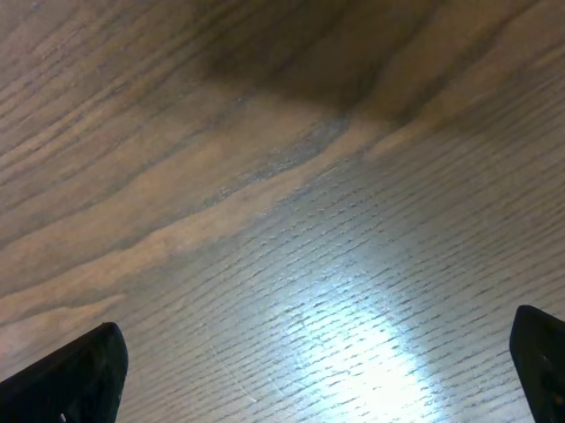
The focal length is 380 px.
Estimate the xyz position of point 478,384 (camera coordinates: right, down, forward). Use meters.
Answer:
(0.097, 0.086, 0.181)

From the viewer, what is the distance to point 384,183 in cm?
16.9

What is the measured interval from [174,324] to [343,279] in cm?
9.0

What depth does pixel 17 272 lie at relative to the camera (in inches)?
8.13

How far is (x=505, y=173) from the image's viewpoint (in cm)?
16.0

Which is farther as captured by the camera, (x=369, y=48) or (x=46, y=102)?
(x=46, y=102)

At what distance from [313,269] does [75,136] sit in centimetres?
12.9

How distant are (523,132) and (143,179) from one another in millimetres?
172

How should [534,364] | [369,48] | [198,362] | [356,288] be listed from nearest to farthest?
1. [534,364]
2. [369,48]
3. [356,288]
4. [198,362]

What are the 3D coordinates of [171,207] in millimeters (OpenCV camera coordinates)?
(-53, -2, 186)

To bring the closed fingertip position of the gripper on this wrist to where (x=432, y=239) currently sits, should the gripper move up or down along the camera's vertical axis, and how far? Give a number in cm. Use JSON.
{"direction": "up", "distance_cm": 2.2}

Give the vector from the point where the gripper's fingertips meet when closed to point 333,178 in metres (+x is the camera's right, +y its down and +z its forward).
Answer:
(0.017, -0.050, 0.077)

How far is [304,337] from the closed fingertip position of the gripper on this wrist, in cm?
9.9

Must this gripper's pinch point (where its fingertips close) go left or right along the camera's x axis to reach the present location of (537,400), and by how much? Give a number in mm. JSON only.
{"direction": "right", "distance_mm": 50}

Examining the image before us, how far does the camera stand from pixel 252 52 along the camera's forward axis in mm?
166

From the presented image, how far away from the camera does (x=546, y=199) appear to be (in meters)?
0.16

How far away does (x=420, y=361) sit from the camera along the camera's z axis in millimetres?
183

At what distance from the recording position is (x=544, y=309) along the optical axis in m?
0.17

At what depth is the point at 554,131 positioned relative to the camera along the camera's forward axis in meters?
0.15

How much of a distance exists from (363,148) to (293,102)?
3.7 cm

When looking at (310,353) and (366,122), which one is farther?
(310,353)

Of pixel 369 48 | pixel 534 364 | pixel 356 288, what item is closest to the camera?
pixel 534 364

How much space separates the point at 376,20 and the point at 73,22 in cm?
13.3

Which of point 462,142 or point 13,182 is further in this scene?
point 13,182

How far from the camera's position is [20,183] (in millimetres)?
196

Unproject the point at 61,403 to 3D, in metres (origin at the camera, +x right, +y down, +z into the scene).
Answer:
(-0.042, 0.036, 0.075)

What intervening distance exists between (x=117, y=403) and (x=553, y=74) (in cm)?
19.1
